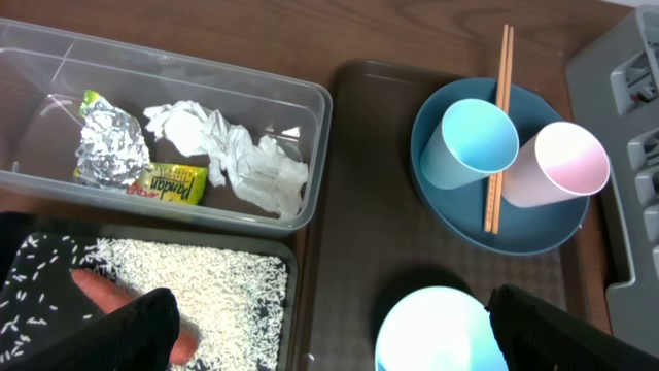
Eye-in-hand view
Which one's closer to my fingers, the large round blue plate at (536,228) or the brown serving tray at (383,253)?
brown serving tray
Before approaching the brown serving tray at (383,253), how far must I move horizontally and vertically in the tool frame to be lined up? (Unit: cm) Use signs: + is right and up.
(5.4, -14.5)
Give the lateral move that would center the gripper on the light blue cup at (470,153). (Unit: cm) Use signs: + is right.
15.1
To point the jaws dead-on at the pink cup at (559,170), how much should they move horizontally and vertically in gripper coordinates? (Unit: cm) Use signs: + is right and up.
(24.5, -7.0)
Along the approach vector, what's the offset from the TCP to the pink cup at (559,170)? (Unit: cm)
25.8
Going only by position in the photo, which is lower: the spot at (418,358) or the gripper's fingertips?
the spot at (418,358)
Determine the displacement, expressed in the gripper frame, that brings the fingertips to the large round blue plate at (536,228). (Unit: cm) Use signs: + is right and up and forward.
(22.3, -12.8, 23.4)
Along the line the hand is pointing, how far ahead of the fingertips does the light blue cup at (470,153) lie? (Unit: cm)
27.3
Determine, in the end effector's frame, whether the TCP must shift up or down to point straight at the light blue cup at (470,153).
down
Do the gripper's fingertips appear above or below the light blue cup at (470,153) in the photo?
below
